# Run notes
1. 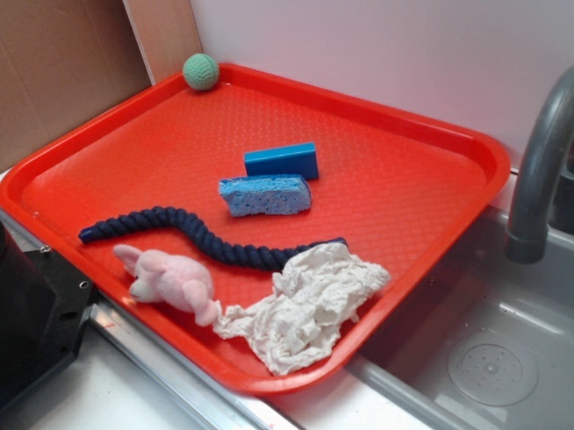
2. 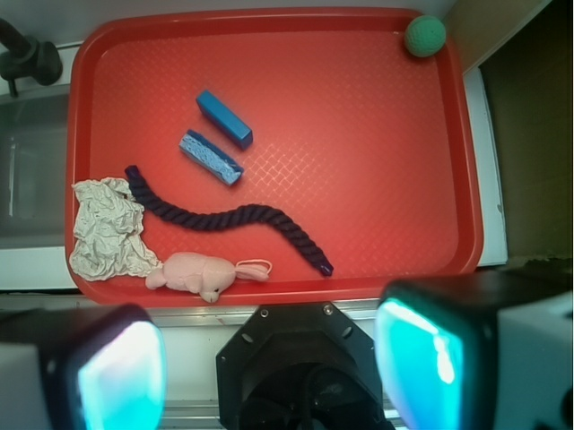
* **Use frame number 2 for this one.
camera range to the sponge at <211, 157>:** 28.2 cm
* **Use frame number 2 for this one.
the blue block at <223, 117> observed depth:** 28.2 cm
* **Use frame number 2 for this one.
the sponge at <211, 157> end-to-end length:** 6.8 cm
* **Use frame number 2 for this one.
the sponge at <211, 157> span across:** 2.2 cm
